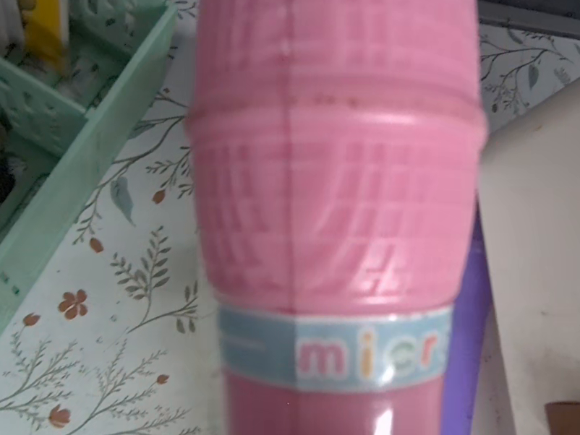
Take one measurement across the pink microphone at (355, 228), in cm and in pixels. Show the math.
Actual span ~ 3.8 cm
Endpoints: (198, 228), (471, 228)
Span in the image = 471 - 198 = 273 px
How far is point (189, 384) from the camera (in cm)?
31.3
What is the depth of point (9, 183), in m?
0.29
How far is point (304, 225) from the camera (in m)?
0.06
